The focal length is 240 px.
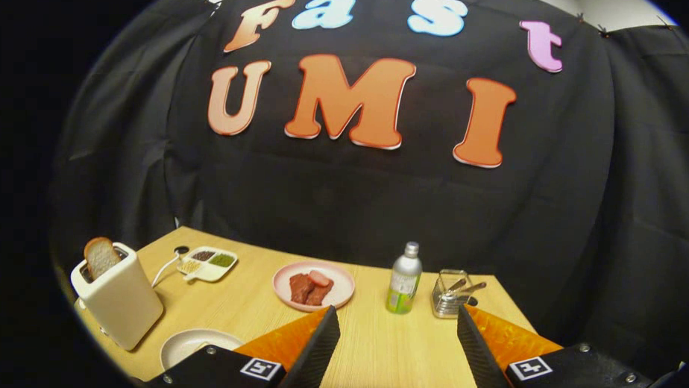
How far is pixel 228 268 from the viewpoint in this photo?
58.2 cm

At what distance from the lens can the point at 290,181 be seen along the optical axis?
0.824 metres

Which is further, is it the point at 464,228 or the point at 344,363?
the point at 464,228

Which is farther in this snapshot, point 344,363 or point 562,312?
point 562,312

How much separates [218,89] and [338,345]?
3.428 feet

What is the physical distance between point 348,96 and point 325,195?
0.368 meters

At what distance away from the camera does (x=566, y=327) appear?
538 mm

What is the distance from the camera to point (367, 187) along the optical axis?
762 millimetres

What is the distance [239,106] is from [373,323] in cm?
89.8

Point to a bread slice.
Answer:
[101, 257]

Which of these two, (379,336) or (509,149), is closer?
(379,336)

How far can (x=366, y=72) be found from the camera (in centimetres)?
67.2

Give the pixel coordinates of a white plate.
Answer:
(190, 345)

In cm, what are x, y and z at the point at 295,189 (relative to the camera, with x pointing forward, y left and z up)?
(82.6, 16.8, 2.0)

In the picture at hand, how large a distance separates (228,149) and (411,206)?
2.363 feet

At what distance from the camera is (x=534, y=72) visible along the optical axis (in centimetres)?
53.0

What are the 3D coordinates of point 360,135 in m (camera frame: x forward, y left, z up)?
(0.724, -0.043, 0.203)

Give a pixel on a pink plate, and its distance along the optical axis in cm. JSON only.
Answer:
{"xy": [343, 289], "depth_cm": 55.1}

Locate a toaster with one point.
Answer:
(118, 296)

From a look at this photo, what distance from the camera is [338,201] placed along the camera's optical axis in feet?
2.611

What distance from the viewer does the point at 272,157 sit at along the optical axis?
82.2 cm
